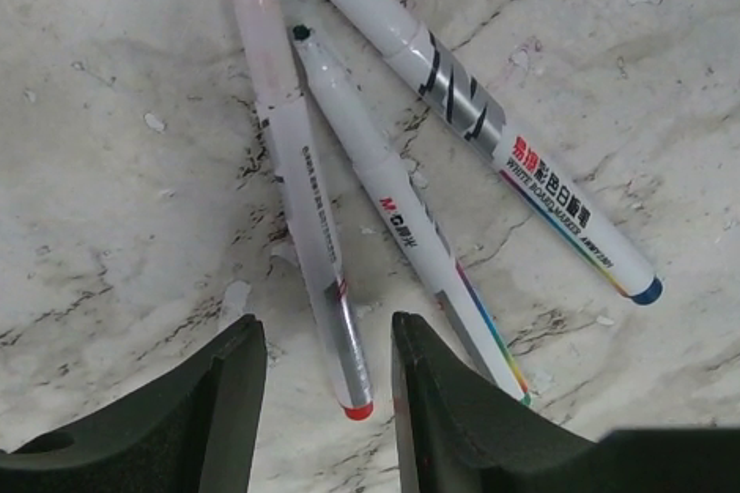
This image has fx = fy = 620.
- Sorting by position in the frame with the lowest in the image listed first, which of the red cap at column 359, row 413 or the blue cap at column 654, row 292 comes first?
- The red cap
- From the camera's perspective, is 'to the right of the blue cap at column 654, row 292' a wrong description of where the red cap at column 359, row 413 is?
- Yes
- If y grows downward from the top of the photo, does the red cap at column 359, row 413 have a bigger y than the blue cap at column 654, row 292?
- Yes
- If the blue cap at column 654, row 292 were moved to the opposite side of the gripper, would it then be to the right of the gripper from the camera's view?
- No
